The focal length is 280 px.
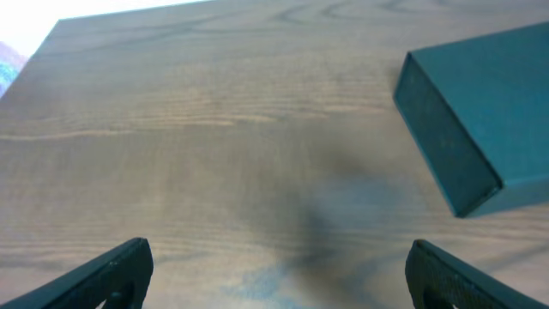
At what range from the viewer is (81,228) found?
348 mm

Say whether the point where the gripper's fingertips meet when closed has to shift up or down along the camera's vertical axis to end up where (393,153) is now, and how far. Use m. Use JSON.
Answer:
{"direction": "up", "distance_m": 0.036}

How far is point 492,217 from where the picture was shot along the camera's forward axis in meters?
0.292

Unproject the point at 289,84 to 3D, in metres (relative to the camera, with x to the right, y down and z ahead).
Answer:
(0.019, -0.109, 0.432)

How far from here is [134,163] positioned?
1.283ft

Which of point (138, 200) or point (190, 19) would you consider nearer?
point (138, 200)

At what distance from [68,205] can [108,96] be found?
19.8 cm

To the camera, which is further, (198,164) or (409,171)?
(198,164)

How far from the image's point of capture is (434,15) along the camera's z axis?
474 mm

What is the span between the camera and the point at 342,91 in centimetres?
41.0

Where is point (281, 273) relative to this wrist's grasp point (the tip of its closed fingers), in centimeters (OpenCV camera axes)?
(0.6, 9.0, 19.5)

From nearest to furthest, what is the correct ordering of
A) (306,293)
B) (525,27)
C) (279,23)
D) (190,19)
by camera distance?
(306,293), (525,27), (279,23), (190,19)

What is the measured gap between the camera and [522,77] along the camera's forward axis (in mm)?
274

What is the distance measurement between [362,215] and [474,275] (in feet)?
0.822

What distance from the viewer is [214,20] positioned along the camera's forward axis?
554 mm

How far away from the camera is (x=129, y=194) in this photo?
36.5 cm

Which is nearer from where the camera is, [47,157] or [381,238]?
[381,238]

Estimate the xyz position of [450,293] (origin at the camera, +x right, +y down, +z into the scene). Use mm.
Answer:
(45, 36, 72)

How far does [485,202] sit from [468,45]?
177 mm

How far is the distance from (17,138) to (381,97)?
0.575m

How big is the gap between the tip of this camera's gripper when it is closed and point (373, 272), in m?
0.226

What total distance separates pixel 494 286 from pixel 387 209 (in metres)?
0.261

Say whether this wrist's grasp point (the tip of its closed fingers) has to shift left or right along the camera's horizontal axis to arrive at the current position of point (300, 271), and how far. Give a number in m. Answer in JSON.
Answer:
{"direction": "right", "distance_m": 0.026}

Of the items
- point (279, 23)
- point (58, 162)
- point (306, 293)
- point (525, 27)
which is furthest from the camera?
point (279, 23)

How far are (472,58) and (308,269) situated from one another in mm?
285

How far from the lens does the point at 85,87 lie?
0.495m

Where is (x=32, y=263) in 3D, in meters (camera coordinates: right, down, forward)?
(-0.295, 0.131, 0.332)
